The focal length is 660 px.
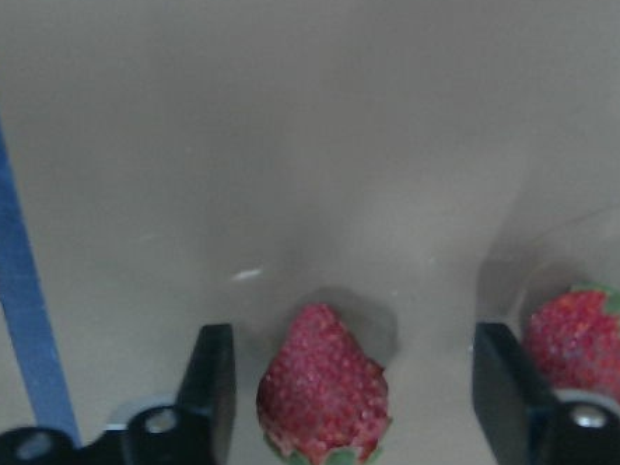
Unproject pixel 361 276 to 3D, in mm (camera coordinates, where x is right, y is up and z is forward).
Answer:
(12, -10, 152)

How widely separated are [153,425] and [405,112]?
7.3 centimetres

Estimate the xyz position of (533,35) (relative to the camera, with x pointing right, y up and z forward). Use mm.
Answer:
(42, 37, 122)

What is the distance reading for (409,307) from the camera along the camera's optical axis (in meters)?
0.159

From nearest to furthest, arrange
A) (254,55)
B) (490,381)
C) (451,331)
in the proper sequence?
1. (254,55)
2. (490,381)
3. (451,331)

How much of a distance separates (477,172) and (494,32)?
1.19 inches

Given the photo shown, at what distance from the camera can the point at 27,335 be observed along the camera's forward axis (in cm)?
15.1

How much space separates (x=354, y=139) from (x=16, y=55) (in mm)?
64

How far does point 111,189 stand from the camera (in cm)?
13.1

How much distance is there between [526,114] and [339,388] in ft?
0.228

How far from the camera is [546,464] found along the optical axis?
94 mm

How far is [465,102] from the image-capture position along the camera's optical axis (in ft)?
0.422

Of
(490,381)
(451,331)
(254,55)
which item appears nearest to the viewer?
(254,55)

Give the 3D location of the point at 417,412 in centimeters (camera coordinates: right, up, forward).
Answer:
(2.9, -4.9, 18.2)

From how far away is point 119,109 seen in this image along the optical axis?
0.122 m

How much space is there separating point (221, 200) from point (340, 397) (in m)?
0.049

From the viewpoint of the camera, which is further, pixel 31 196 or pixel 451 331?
pixel 451 331

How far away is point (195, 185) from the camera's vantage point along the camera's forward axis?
133mm

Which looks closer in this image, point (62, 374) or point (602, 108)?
point (602, 108)

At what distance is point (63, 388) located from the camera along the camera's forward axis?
162 mm

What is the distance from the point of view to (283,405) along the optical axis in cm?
14.4

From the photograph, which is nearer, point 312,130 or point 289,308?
point 312,130

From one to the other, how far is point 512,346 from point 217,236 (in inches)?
2.63
